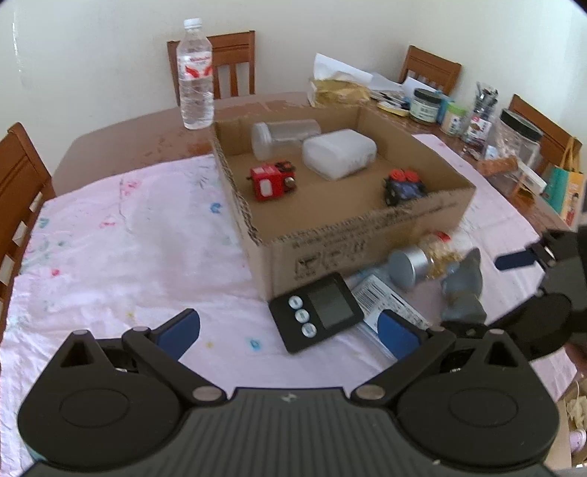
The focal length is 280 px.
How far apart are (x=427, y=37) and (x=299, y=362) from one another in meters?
1.679

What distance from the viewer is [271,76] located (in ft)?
3.956

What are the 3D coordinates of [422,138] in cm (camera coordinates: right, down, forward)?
(27.1, -21.1, 51.1)

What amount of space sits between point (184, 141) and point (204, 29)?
0.895m

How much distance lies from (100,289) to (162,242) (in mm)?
86

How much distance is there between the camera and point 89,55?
2.441ft

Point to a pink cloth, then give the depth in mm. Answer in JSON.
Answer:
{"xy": [124, 238], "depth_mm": 277}

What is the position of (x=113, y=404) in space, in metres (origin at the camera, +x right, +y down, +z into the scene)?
(-0.042, 0.038, 0.046)

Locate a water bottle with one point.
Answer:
[195, 74]

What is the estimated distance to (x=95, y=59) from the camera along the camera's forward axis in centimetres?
77.4

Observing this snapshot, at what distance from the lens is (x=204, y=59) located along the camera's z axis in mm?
396

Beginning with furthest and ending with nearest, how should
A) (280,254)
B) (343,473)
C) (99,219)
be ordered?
(99,219)
(280,254)
(343,473)

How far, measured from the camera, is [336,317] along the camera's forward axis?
215 millimetres

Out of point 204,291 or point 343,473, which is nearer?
point 343,473

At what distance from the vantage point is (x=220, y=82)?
1083 mm

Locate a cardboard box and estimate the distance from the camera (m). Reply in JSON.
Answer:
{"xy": [351, 241], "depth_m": 0.221}

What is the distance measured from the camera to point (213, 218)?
1.019 ft

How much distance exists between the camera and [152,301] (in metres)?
0.226

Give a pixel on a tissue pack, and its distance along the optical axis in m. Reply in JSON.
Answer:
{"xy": [340, 91], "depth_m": 0.545}

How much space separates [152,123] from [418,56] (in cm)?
142.2

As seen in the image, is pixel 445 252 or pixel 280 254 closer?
pixel 280 254

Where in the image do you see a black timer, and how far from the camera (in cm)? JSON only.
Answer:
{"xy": [318, 312], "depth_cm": 22.0}
